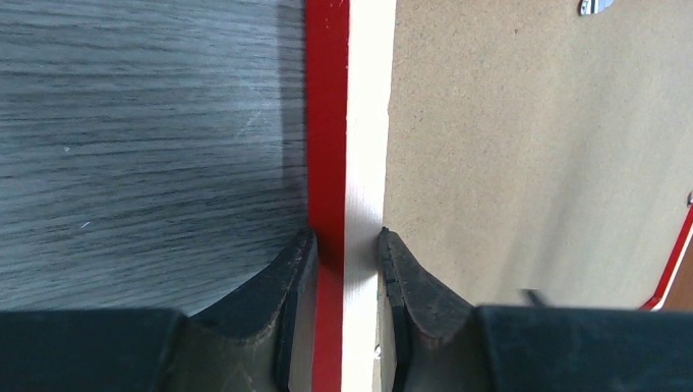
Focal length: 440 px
Say the depth of the surface at (44, 240).
Answer:
Looks like 10.3 cm.
how far behind the surface at (296, 280), depth-wise, is the surface at (574, 92)?
Answer:
It's 11.2 cm farther away.
Could you estimate how far the surface at (620, 325) is from the camera?
Answer:
Around 3.4 cm.
Which lies at the greater depth: the surface at (46, 390) or the surface at (482, 100)?
Answer:
That would be the surface at (482, 100).
How far does the surface at (379, 115) lie from the point of view of this shot?
Answer:
It's roughly 12.9 cm from the lens.
What is the Euclidean distance between the surface at (44, 240) and the surface at (482, 100)?
Answer:
About 15.2 cm apart.
